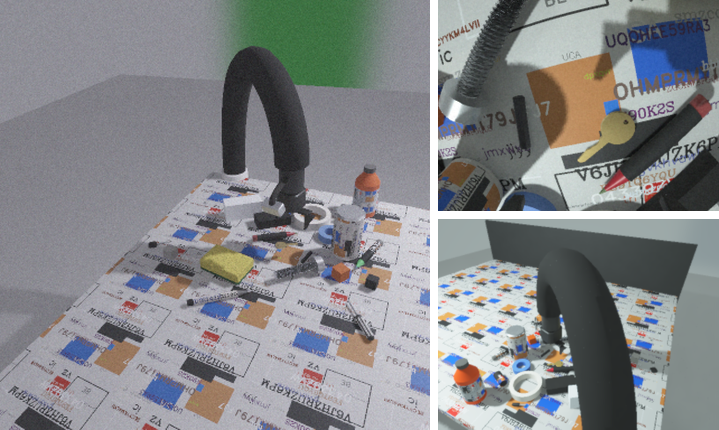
Q: How much distance separates the camera from point (x=646, y=80)? I need it in centimetres. Roughly is fine.
A: 15 cm
Q: Taking depth into account, what's the distance between the box at (x=690, y=192) and the key at (x=612, y=132)? I need it in centimetres. Roughly is fine.
A: 9 cm
Q: I need to know which of the key at (x=612, y=132) and the bolt at (x=484, y=52) is farther from the camera.
A: the key
